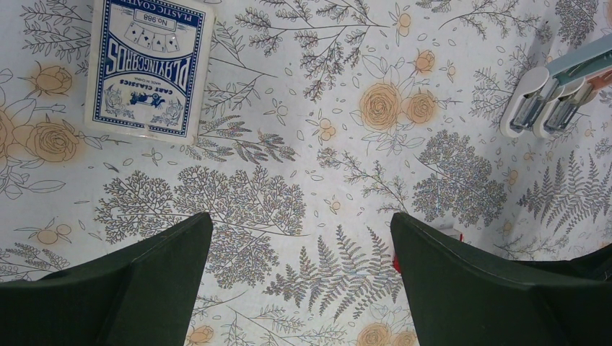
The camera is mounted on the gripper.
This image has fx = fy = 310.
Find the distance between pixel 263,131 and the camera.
240 mm
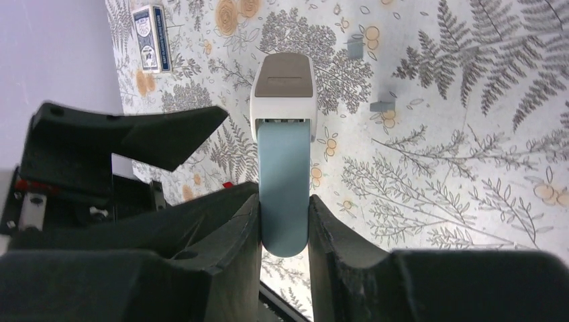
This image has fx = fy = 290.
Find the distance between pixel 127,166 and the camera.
702 mm
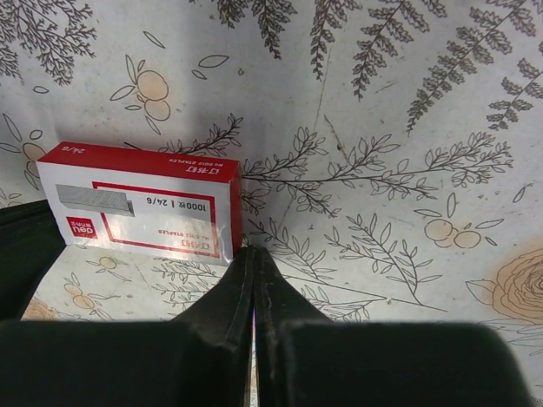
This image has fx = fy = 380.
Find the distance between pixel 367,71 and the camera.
103 mm
